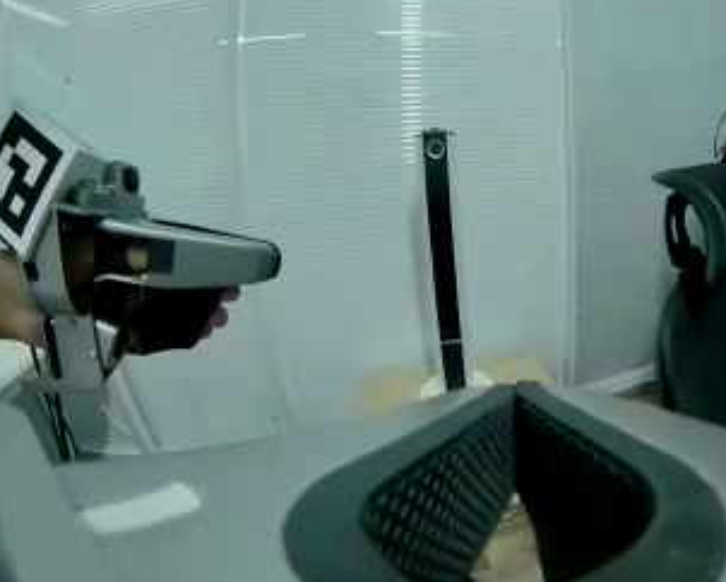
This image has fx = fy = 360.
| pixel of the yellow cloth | yellow cloth not found |
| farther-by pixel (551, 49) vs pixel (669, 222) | 0.585 m |
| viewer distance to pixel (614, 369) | 1.450 m |
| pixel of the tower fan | (445, 251) |
